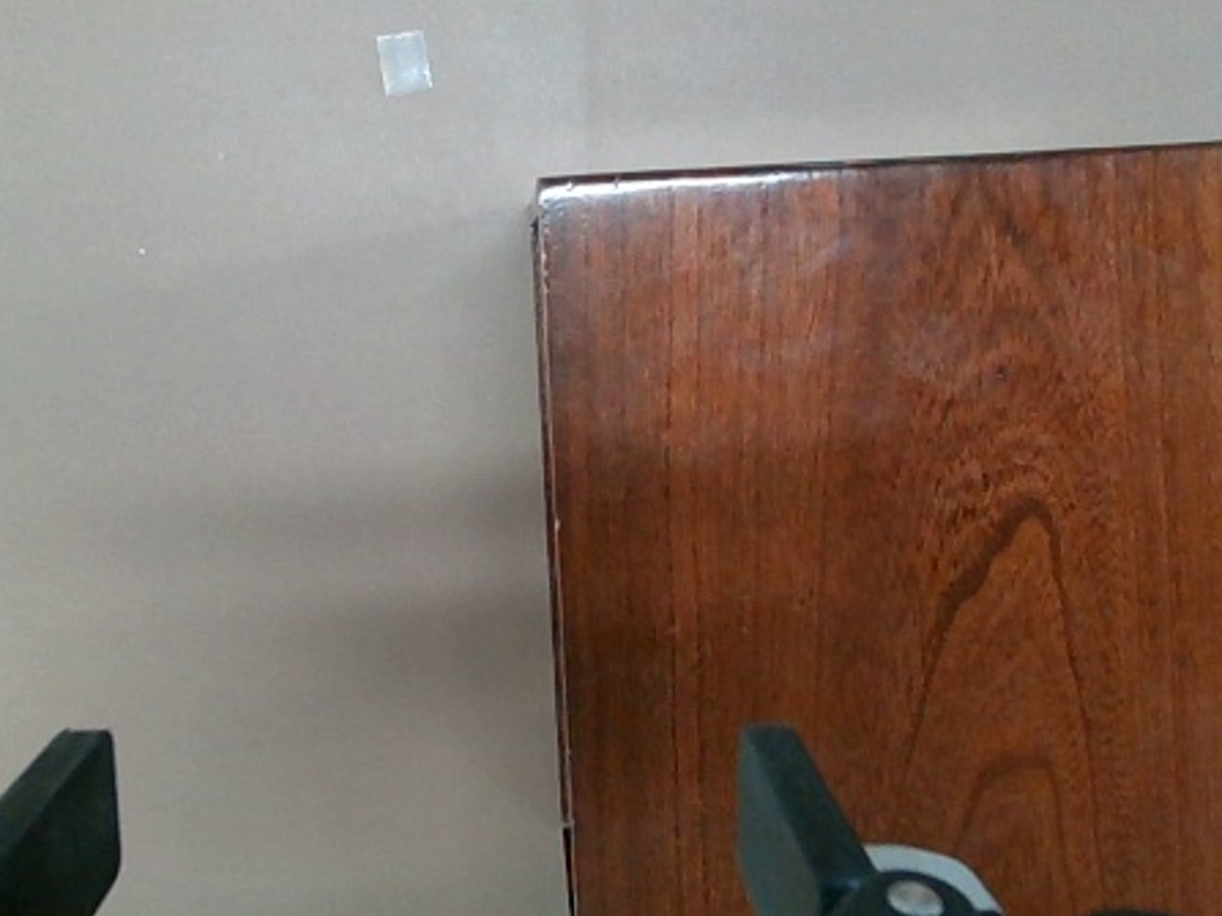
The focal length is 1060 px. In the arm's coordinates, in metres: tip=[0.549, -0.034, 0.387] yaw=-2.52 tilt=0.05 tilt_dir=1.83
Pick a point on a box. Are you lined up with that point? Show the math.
Box: pixel (955, 575)
Spot straight below the gripper: (491, 386)
Gap right in the picture ≈ 0.159 m
Gap up in the picture ≈ -0.035 m
Picture right, in the arm's axes = (cos(yaw), sin(yaw)) = (cos(-2.52), sin(-2.52)) = (-0.813, -0.582)
Picture up, in the arm's axes = (-sin(yaw), cos(yaw)) = (0.582, -0.813)
Move = gap right * picture right + gap up * picture up = 0.159 * (-0.813, -0.582) + (-0.035) * (0.582, -0.813) = (-0.150, -0.064) m
Target = tip + move = (0.549, -0.034) + (-0.150, -0.064) = (0.399, -0.098) m
Distance to move = sqrt((-0.150)^2 + (-0.064)^2) = 0.163 m
Lined up (within 0.02 m)? 0.163 >= 0.02, so no
